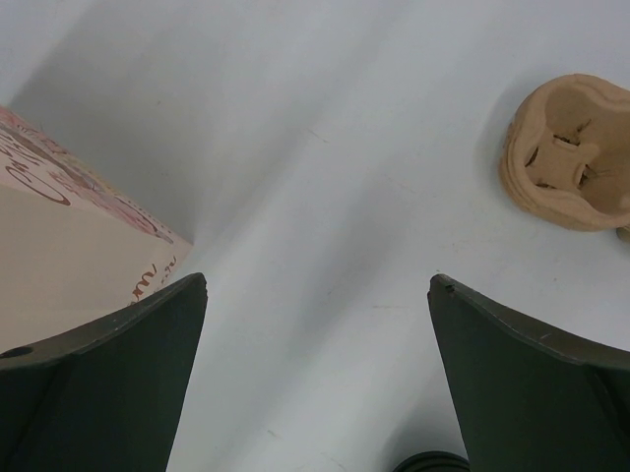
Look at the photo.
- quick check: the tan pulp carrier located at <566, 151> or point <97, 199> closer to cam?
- In the depth comparison of the tan pulp carrier located at <566, 151> and point <97, 199>, the closer one is point <97, 199>.
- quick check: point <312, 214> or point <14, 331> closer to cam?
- In the depth comparison of point <312, 214> and point <14, 331>, the closer one is point <14, 331>.
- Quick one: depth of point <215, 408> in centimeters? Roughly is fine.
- Point <215, 408> sits 32 centimeters from the camera.
